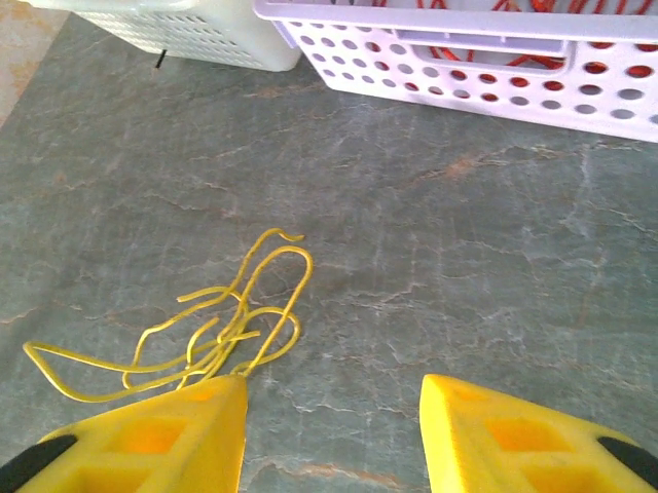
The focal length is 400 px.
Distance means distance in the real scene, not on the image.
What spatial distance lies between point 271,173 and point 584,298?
0.660 ft

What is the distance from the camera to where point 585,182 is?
198 millimetres

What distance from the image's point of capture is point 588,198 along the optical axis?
195 millimetres

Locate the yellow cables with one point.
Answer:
[207,329]

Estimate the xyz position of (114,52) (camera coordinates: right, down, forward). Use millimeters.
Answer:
(-235, -204, 427)

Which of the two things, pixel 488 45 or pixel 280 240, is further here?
pixel 280 240

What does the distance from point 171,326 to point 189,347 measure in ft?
0.087

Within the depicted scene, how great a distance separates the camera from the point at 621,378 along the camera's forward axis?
0.550ft

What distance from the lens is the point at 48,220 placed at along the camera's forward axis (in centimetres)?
37.6

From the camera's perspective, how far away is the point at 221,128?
319mm

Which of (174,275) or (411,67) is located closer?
(411,67)

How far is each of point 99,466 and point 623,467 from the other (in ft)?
0.245

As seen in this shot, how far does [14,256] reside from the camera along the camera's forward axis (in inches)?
14.89

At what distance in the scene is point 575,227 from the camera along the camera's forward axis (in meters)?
0.193

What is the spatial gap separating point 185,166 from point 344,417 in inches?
8.92

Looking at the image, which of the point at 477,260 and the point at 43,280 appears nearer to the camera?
the point at 477,260

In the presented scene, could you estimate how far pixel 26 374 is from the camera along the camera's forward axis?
319 millimetres

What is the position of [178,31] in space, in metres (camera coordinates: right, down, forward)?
(-0.109, -0.149, 0.280)
